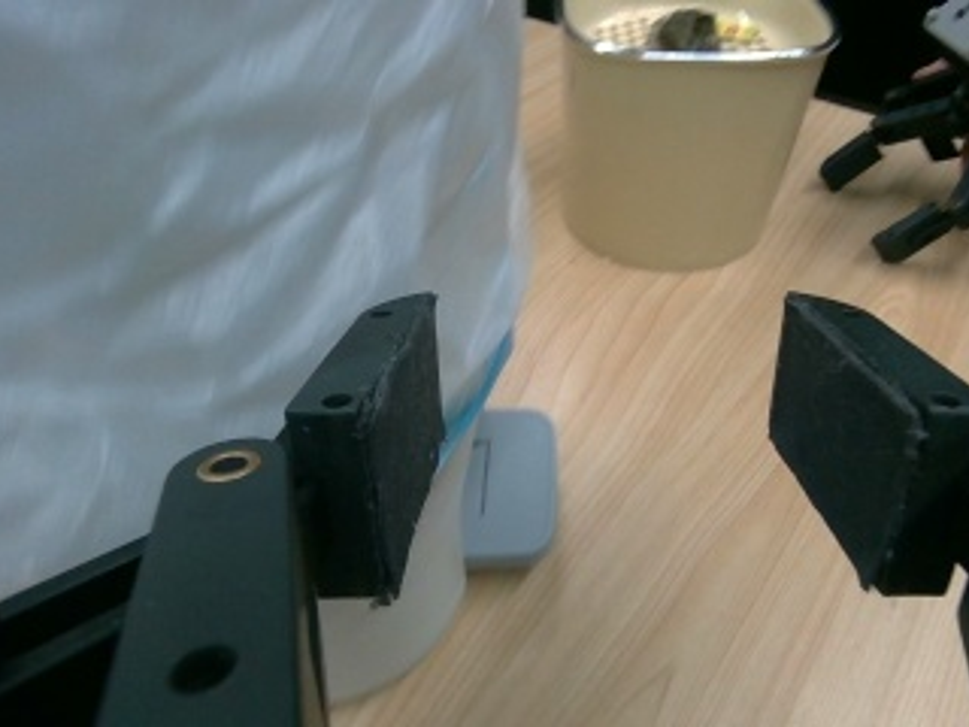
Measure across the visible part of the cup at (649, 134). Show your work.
True size ≈ 12.3 cm
Opposite edges: (567, 134), (794, 134)
Size in the image = 794 - 567 = 227 px
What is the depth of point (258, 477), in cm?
7.2
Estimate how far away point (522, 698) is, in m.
0.232
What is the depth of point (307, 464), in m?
0.078
